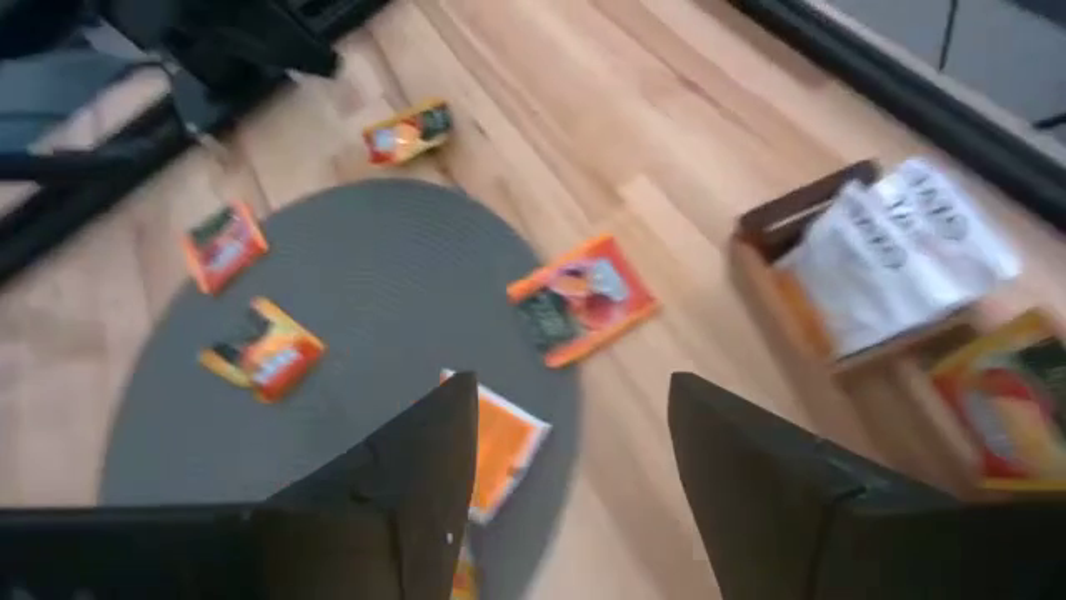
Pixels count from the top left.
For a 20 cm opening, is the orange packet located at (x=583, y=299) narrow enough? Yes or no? yes
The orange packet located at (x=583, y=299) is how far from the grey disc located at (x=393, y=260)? Roughly 14.9 cm in a straight line.
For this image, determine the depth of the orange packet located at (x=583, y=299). I'd say 33.9 cm.
